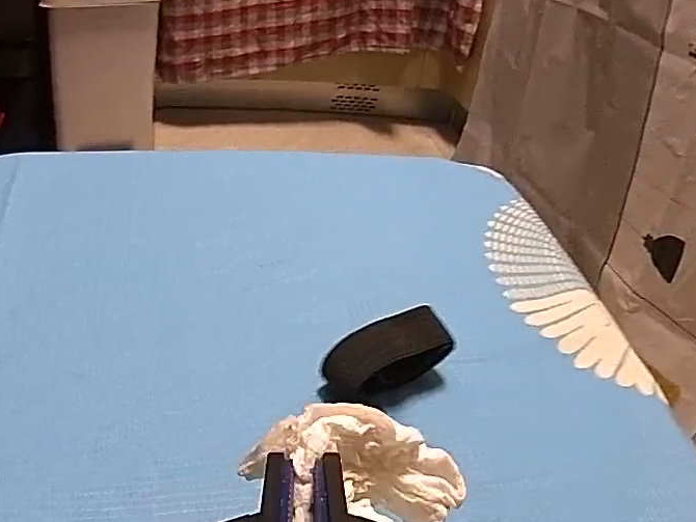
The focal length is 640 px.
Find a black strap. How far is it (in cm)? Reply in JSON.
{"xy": [387, 354], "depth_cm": 30.4}
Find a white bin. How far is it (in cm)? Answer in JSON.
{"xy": [105, 7], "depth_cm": 83.4}
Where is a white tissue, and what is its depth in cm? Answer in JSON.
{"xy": [399, 481], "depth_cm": 13.4}
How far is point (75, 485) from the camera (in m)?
0.26
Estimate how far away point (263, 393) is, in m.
0.32
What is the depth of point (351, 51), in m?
1.18
